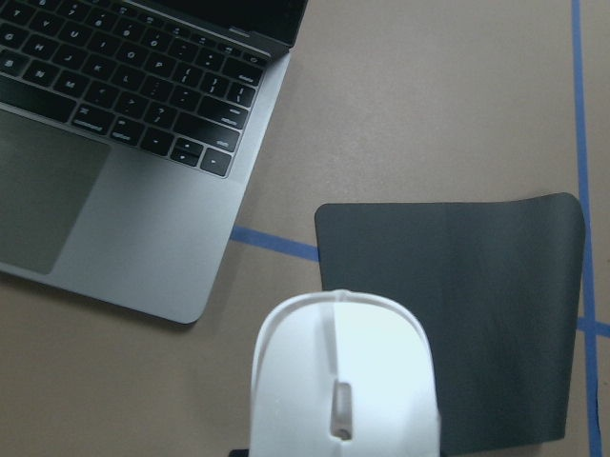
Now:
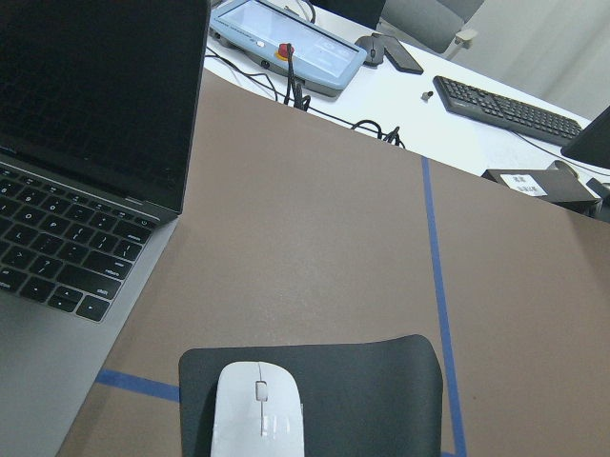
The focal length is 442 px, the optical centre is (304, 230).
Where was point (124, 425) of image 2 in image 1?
[262, 281]
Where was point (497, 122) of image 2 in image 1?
out of view
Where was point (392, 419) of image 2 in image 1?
[532, 283]
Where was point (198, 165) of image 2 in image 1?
out of view
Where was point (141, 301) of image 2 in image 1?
[262, 153]
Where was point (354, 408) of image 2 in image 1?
[491, 271]
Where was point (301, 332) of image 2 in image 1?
[434, 189]
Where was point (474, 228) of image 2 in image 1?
out of view
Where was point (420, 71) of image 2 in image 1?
out of view
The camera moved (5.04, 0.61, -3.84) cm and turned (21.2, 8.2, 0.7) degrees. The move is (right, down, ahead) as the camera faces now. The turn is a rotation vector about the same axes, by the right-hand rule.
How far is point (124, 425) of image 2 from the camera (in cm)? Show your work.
Same point in image 1: (262, 281)
Lens distortion: small
Without the rotation = (262, 281) rotated by (-21.2, -8.2, -0.7) degrees = (188, 468)
Shift in x = 188 - 124 = 64 px
Pixels from centre = 188 - 304 = -116 px
Depth = (focal length * move right - pixels from centre * move ahead) / shift = (442 * 5.04 - (-116) * (-3.84)) / 64 = (2227.68 - 445.44) / 64 = 1782.24 / 64 = 27.8 cm
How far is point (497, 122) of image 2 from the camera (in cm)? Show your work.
Same point in image 1: out of view, so can't triangulate
Estimated depth: about 100.9 cm
